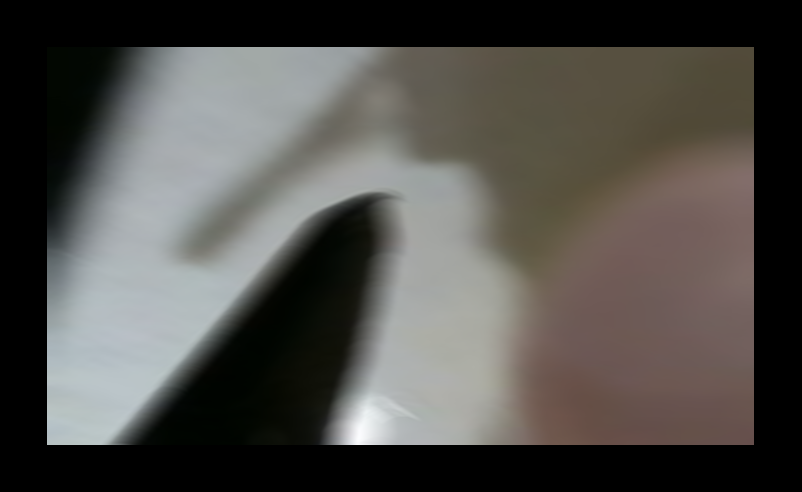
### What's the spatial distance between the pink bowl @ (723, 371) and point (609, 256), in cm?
Approximately 5.6 cm.

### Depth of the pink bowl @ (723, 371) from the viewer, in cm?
Depth: 25.4 cm.

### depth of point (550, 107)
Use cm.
Around 24.4 cm.

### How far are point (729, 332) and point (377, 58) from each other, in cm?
14.0 cm or so.

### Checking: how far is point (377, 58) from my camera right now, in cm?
Point (377, 58) sits about 24.3 cm away.

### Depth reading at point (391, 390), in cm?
Close to 25.7 cm.

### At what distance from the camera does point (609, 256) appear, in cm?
That's 24.9 cm.

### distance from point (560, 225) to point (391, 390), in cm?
Somewhere around 7.3 cm.

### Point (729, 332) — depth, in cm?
Somewhere near 25.2 cm.

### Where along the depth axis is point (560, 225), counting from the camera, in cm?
The depth is 24.9 cm.

